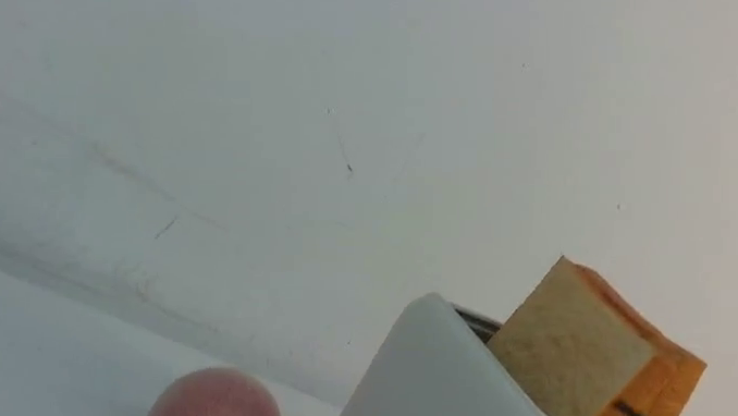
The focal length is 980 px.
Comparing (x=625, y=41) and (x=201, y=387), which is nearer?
(x=201, y=387)

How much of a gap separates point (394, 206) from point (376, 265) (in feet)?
0.170

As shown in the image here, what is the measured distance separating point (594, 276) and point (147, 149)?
0.379 meters

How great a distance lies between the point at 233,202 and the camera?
2.523 ft

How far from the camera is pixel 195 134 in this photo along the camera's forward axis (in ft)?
2.455

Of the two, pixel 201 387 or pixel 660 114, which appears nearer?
pixel 201 387

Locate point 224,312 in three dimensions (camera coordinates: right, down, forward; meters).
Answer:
(-0.117, 0.085, 0.795)

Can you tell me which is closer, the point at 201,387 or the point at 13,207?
the point at 201,387

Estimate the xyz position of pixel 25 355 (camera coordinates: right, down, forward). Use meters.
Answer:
(-0.224, 0.096, 0.637)

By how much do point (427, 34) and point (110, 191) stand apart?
270 mm

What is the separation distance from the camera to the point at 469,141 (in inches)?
30.90

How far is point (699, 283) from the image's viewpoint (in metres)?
0.855

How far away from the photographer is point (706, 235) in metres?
0.843

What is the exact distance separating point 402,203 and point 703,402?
0.343 m

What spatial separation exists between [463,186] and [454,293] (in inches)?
3.64

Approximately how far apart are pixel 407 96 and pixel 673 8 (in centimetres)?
22.1

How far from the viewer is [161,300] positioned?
0.784 metres

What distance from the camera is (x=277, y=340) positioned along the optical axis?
0.809 m

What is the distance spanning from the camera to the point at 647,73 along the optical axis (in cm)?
79.4

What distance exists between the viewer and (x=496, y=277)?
0.822m

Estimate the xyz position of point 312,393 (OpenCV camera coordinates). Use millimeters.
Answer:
(-47, 157, 824)
